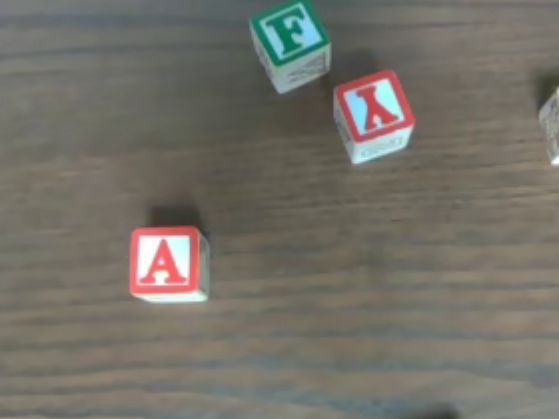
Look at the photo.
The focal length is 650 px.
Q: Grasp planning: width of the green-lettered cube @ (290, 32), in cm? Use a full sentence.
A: For the green-lettered cube @ (290, 32), the width is 3.5 cm.
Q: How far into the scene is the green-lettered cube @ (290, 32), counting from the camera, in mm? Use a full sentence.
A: The green-lettered cube @ (290, 32) has a depth from the camera of 311 mm.
